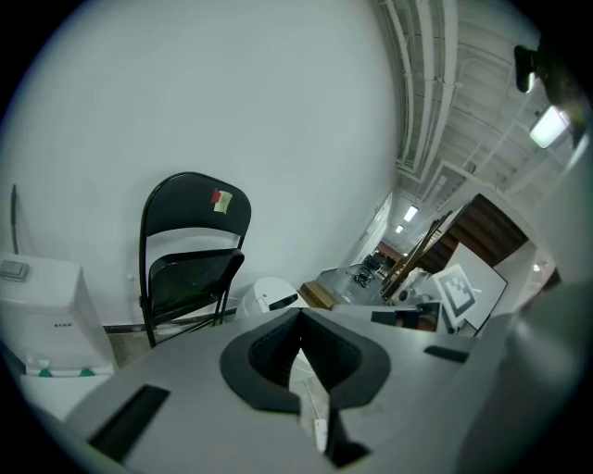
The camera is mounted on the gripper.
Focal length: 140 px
The range from the camera to the spot at (368, 166) is 1.3 m.
Of the spot at (292, 205) and the spot at (243, 118), the shallower in depth is the spot at (243, 118).
The z-distance from the camera to the spot at (425, 253) is 2.6 m.
distance from the spot at (314, 199) to the spot at (380, 196) is roughly 1.9 m
The real-world distance between the spot at (243, 118) and the spot at (425, 253) is approximately 3.9 m.
Comparing how far the spot at (380, 196) and the spot at (314, 199) are from the camera, the nearer is the spot at (314, 199).
